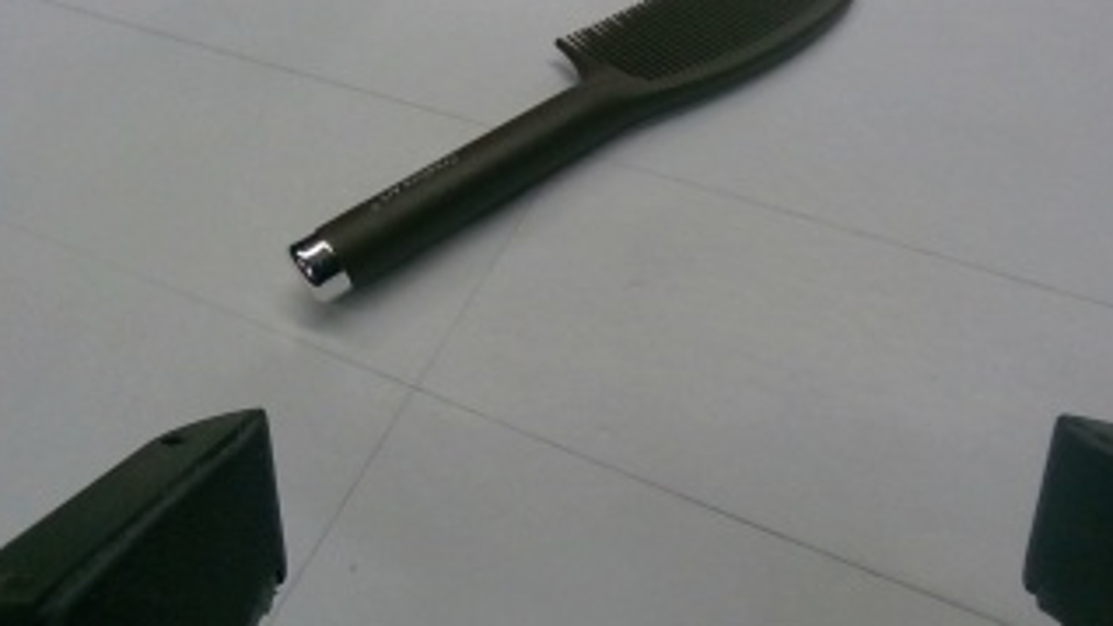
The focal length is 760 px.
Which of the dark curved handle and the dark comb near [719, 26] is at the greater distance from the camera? The more distant is the dark comb.
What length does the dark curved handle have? 0.112 m end to end.
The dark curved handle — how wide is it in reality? Looks like 0.017 m.
